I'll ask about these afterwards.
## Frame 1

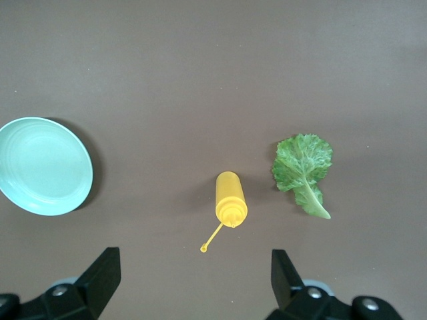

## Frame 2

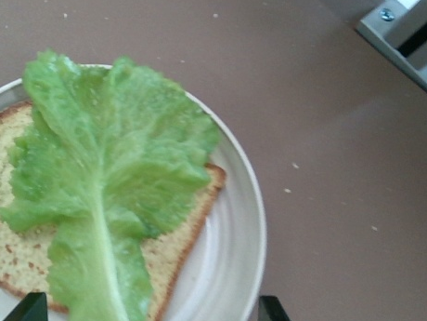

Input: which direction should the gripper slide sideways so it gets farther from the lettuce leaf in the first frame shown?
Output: Left
